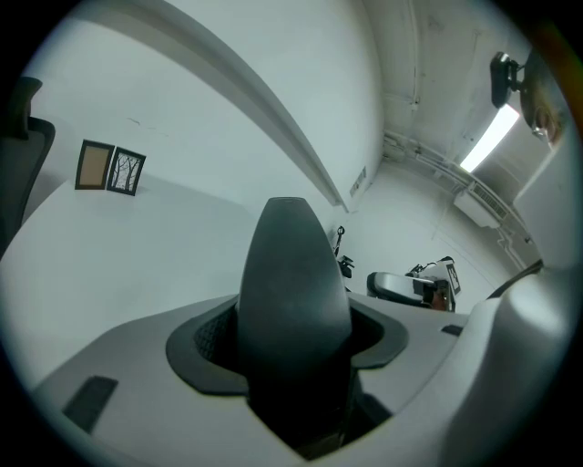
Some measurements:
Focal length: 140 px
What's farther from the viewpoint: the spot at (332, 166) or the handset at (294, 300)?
spot at (332, 166)
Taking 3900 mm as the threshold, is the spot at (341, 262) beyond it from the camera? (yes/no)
No
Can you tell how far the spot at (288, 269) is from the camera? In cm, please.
9.3
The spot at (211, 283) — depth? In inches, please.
11.6
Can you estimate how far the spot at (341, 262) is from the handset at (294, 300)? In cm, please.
277.1
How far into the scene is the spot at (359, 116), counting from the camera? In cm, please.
112.7
